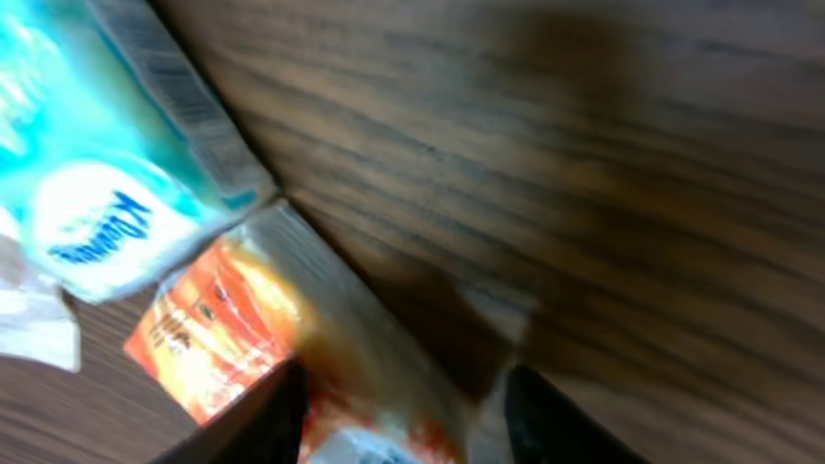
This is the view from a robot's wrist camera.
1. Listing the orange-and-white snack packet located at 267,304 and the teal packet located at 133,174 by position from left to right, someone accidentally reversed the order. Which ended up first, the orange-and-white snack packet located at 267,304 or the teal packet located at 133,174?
the orange-and-white snack packet
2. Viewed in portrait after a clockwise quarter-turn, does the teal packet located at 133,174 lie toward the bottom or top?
top
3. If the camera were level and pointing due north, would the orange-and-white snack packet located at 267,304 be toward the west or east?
west
